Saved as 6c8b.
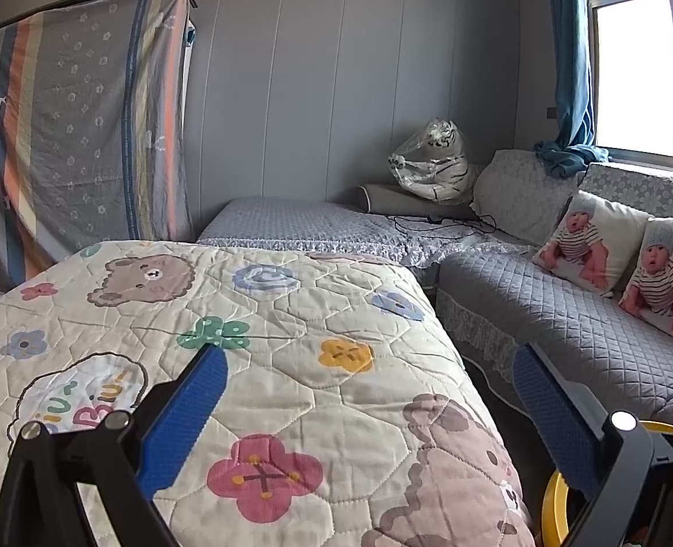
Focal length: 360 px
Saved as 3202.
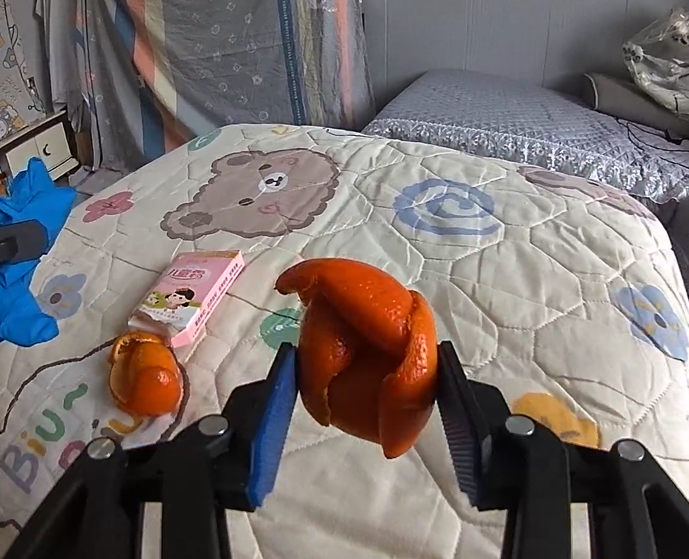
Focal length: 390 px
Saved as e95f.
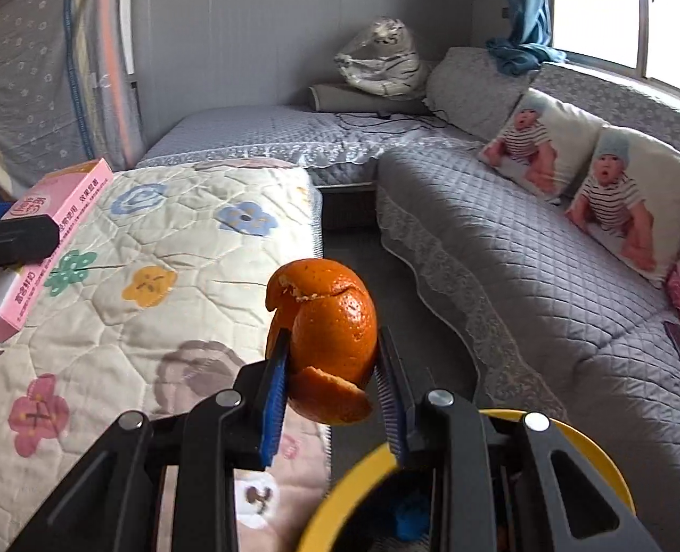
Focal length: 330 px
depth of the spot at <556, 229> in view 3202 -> The camera is 33 cm from the spot at <556, 229> in view 3202.
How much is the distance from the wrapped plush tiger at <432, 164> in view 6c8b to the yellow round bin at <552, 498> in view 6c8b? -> Roughly 197 cm.
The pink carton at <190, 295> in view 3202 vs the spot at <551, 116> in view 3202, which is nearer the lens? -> It looks like the pink carton at <190, 295> in view 3202 is nearer.
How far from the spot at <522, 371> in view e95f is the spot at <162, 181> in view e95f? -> The distance is about 73 cm.
